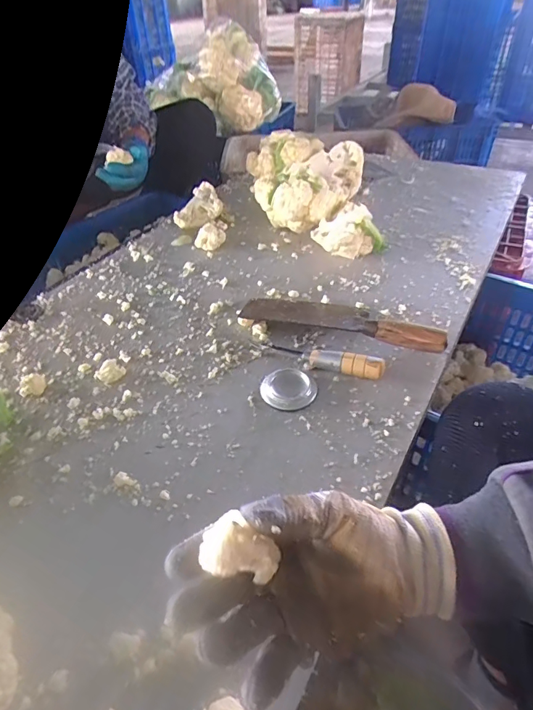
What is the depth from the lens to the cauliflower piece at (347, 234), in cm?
72.8
